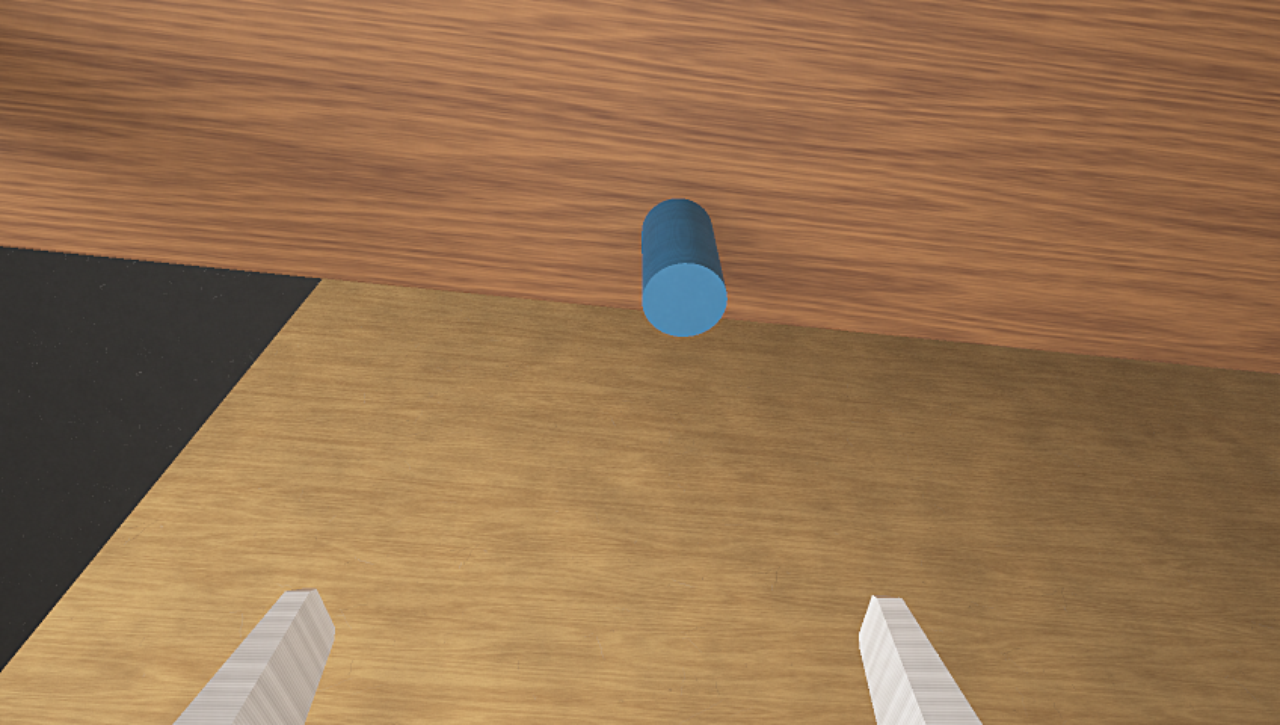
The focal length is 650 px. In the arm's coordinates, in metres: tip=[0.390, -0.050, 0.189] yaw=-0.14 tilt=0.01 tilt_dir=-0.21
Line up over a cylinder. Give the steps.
Cylinder: pixel (681, 269)
Spot straight below the gripper: (619, 213)
Error right in the image ≈ 0.024 m
Error up in the image ≈ 0.004 m
Image right, in the arm's axes = (cos(yaw), sin(yaw)) = (cos(-0.14), sin(-0.14)) = (0.990, -0.140)
Image up, in the arm's axes = (-sin(yaw), cos(yaw)) = (0.140, 0.990)
Move = error right · image right + error up · image up = 0.024 · (0.990, -0.140) + 0.004 · (0.140, 0.990) = (0.024, 0.001) m
New position = tip + move = (0.390, -0.050) + (0.024, 0.001) = (0.414, -0.049) m
Length of the move = √(0.024² + 0.001²) = 0.024 m
Lined up already (within 0.02 m)? 0.024 ≥ 0.02, so no
